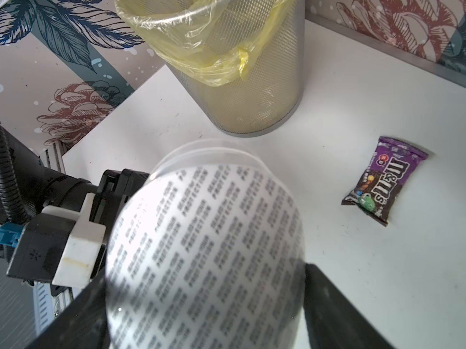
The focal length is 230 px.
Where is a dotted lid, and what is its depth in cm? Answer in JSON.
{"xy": [203, 255], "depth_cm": 7.3}
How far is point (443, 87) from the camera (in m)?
0.378
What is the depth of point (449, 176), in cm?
32.4
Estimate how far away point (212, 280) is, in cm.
7.2
